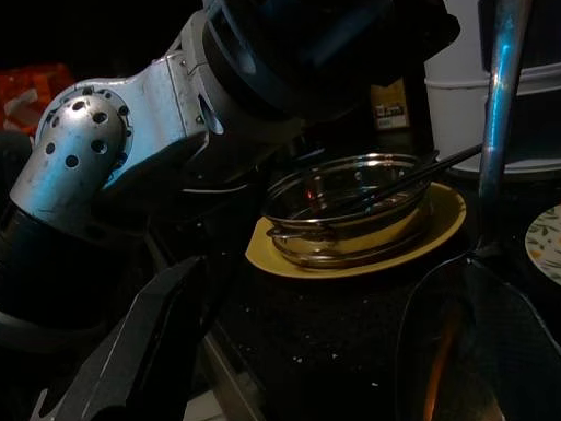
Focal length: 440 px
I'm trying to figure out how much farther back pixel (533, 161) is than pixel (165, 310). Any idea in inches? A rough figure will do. 15 inches
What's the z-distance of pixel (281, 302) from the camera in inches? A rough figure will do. 14 inches
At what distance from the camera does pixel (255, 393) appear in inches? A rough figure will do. 11 inches
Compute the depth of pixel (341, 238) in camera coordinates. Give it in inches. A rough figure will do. 14 inches
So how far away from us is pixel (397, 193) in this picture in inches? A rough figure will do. 15 inches
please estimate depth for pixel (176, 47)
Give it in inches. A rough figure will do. 7 inches
